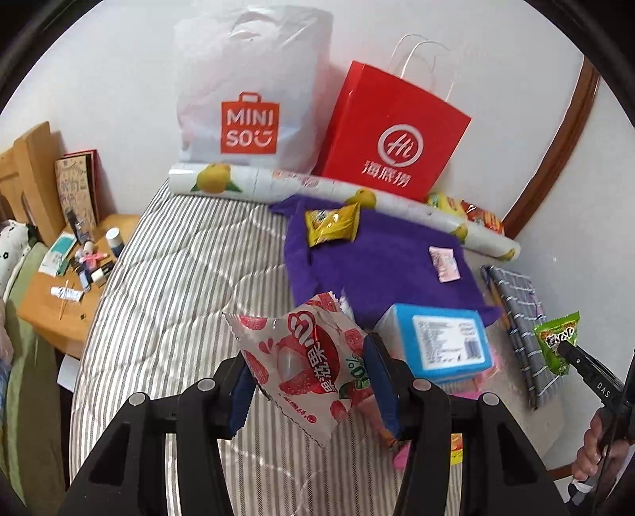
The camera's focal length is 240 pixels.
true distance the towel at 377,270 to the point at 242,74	0.35 m
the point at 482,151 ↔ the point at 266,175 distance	0.56 m
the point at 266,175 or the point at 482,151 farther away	The point at 482,151
